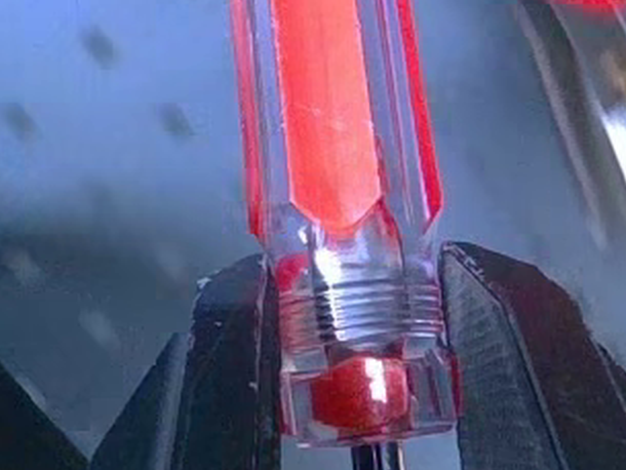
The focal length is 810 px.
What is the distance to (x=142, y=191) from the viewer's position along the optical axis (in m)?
0.18

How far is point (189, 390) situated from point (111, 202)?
0.379 feet

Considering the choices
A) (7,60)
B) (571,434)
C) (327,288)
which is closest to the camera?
(571,434)

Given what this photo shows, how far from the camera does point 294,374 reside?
3.77 inches

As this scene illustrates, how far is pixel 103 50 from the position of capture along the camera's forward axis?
0.17 metres

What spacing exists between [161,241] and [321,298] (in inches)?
3.87

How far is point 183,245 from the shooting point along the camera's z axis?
0.624ft

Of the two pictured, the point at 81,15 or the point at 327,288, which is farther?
the point at 81,15

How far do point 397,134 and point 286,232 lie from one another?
0.02 meters

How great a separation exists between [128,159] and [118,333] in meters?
0.04

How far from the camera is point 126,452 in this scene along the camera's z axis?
2.67 inches

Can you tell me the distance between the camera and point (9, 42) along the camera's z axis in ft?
0.53

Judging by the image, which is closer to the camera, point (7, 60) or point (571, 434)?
point (571, 434)

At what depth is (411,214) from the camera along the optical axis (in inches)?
3.94

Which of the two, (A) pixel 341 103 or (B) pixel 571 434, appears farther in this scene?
(A) pixel 341 103

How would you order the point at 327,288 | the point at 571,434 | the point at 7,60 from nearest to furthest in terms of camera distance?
the point at 571,434 → the point at 327,288 → the point at 7,60

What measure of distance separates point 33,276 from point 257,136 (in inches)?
3.83

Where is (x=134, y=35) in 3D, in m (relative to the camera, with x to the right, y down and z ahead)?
(-0.038, -0.042, 0.168)

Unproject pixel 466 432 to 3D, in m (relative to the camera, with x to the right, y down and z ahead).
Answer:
(0.017, 0.022, 0.092)

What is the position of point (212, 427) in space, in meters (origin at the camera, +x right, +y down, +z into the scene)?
(-0.009, 0.016, 0.068)

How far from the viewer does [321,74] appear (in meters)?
0.10

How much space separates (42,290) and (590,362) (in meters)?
0.14

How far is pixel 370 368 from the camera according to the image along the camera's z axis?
95 mm
